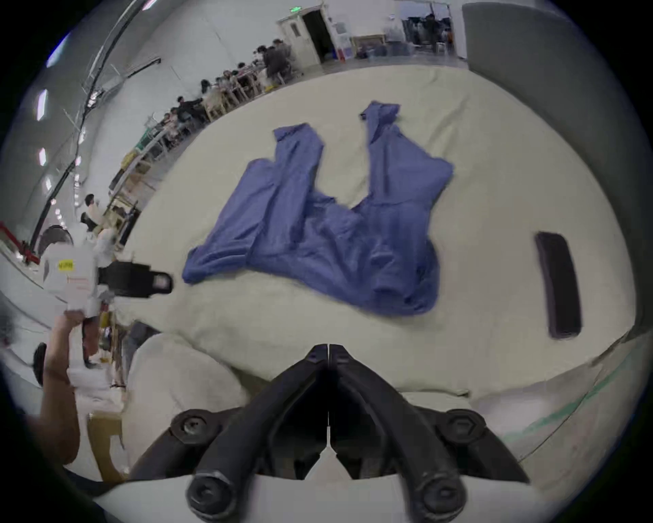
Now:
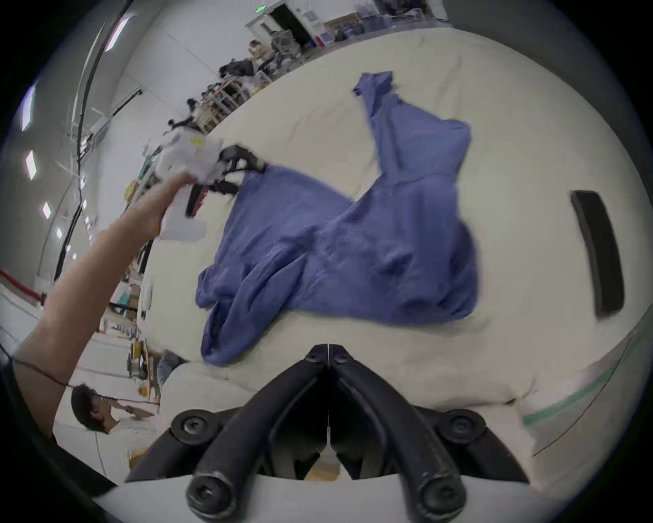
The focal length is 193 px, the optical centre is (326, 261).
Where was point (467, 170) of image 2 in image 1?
[443, 201]
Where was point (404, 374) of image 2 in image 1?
[369, 356]
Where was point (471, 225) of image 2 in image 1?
[438, 244]
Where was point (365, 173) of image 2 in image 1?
[357, 190]
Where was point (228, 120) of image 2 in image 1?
[235, 111]
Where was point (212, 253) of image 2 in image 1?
[204, 234]
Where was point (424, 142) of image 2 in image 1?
[412, 172]
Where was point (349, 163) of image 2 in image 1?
[346, 178]
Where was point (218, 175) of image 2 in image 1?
moved
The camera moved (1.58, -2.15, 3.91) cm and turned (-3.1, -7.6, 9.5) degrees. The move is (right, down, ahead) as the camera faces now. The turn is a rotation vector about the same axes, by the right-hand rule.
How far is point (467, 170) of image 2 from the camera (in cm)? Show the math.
In image 1: (443, 201)
Lens distortion: too large to triangulate
Estimated depth ≈ 17.6 cm
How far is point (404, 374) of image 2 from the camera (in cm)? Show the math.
In image 1: (369, 356)
Lens distortion: too large to triangulate
Estimated depth ≈ 15.2 cm
